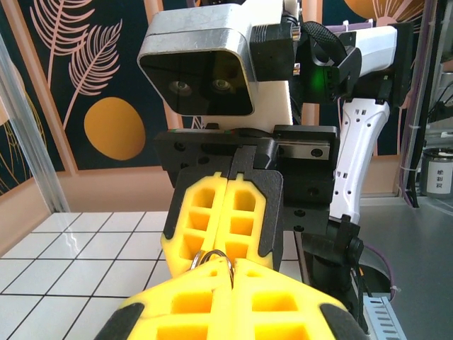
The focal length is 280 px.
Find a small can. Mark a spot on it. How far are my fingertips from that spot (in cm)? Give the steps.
Where the fingertips would meet: at (229, 273), depth ~ 9.4 cm
Small can: at (436, 183), depth ~ 66.6 cm
Ahead = object depth - fingertip depth = 66.6 - 9.4 = 57.2 cm
Right of the fingertips ~ 50.6 cm
Down from the fingertips ~ -0.5 cm
Straight-line distance = sqrt(ahead**2 + right**2 + down**2) = sqrt(57.2**2 + 50.6**2 + (-0.5)**2) = 76.4 cm
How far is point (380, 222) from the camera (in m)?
0.65
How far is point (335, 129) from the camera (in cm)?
14.5
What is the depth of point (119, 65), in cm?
70.0
